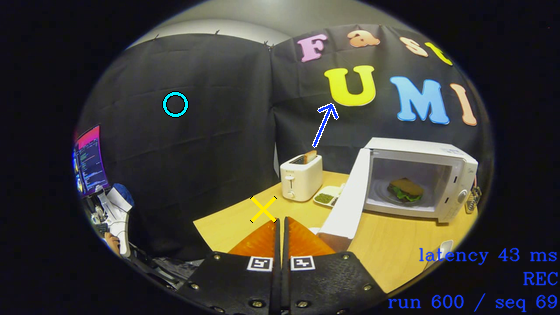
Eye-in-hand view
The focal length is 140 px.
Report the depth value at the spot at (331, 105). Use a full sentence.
Measured from the camera, the spot at (331, 105) is 0.799 m away.
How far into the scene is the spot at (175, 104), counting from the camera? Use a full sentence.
The picture puts the spot at (175, 104) at a depth of 0.554 m.
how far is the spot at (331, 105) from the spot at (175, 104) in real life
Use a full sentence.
The real-world distance between the spot at (175, 104) and the spot at (331, 105) is approximately 0.926 m.
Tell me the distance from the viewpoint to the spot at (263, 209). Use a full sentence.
The spot at (263, 209) appears at a camera distance of 0.516 m.
